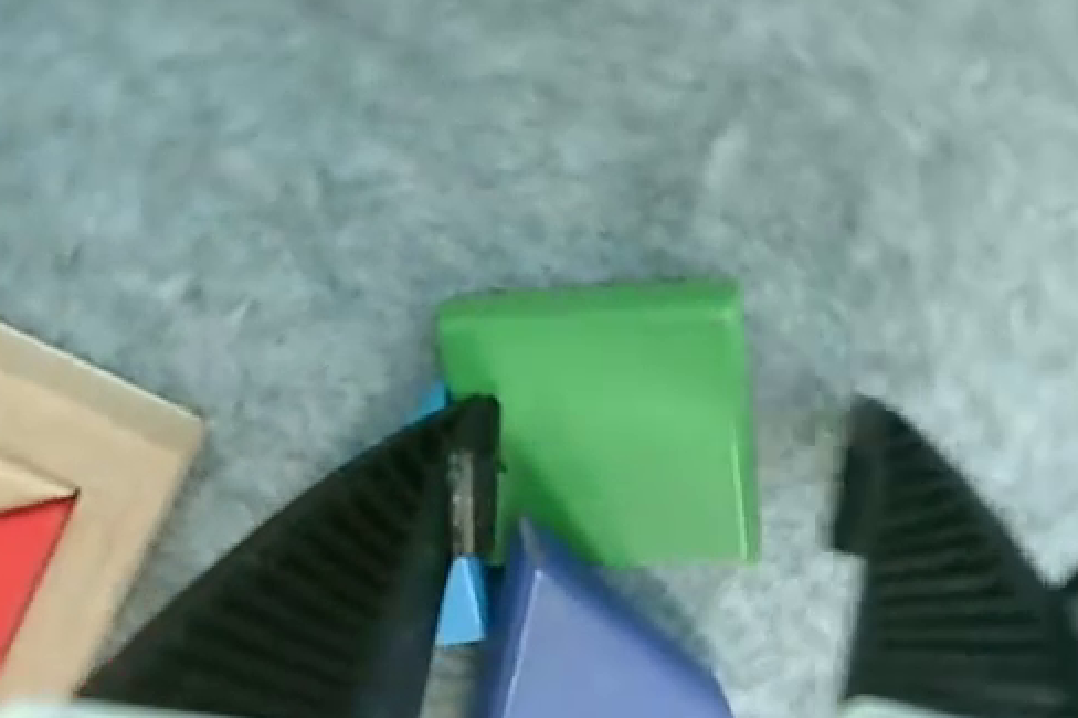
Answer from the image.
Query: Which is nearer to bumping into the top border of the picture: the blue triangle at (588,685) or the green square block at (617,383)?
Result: the green square block
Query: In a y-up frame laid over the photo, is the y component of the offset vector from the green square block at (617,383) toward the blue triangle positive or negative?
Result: negative
